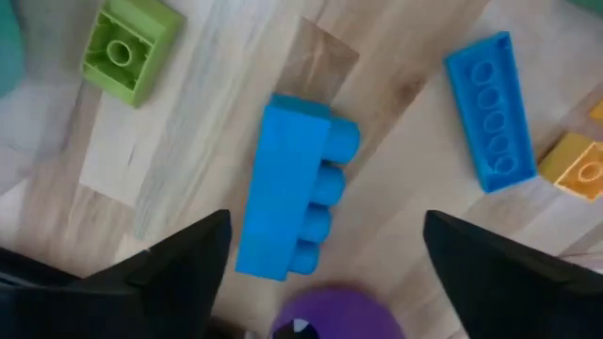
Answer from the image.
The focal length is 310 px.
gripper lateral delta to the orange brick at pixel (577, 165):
right by 157mm
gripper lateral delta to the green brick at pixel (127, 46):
left by 104mm
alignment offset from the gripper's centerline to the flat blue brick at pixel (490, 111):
right by 100mm / up by 28mm
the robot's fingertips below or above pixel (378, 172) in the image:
below
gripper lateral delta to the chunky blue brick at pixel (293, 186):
left by 16mm
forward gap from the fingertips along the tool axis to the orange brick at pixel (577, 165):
79mm
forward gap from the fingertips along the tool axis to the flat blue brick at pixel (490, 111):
84mm
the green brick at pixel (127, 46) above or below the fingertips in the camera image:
above
